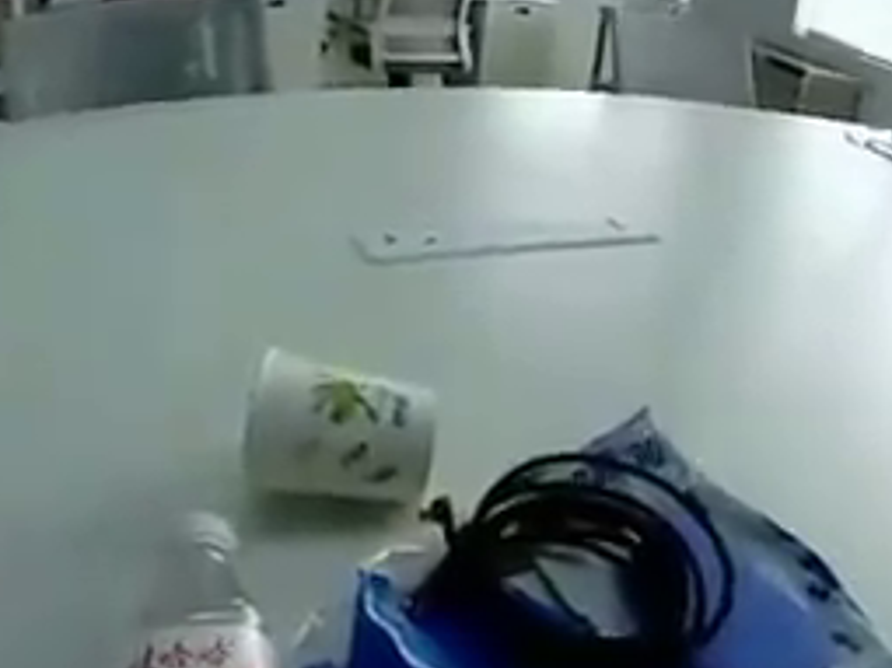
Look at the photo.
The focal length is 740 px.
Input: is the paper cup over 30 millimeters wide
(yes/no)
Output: Yes
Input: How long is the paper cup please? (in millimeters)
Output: 80 millimeters
